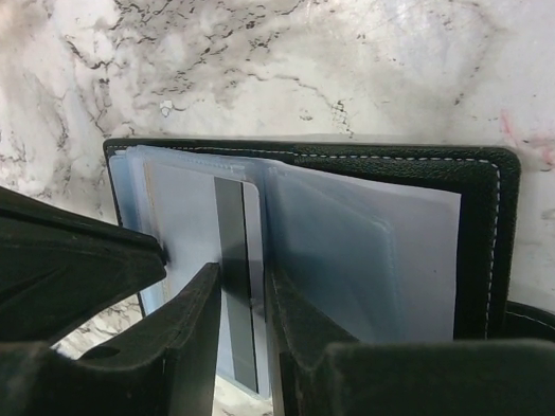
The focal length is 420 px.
At what distance from the camera does the spot at <270, 289> appear?
A. 11.9 cm
B. 7.6 cm
A
distance from camera to the spot at <174, 191>?
A. 9.9 cm
B. 25.8 cm
C. 16.0 cm
D. 41.6 cm
C
does the spot at <201, 178> sit further than 7 cm away from the lens
A. Yes
B. No
A
In three-dimensional space, how far apart are the spot at <335, 197> and the spot at <481, 141>?
A. 3.9 cm
B. 0.9 cm
C. 8.4 cm
D. 1.8 cm
A
How far is the spot at <335, 197> from where the picture was taken?
A. 21.2 cm
B. 37.7 cm
C. 66.9 cm
D. 11.9 cm
D
From the camera, how far is the spot at <481, 141>?
A. 2.2 cm
B. 4.7 cm
C. 9.9 cm
D. 1.0 cm
C
Depth estimate for the spot at <131, 223>, please.
A. 18.0 cm
B. 8.5 cm
A
what depth is the spot at <447, 79> at
A. 46.8 cm
B. 21.5 cm
C. 101.9 cm
D. 9.9 cm
D
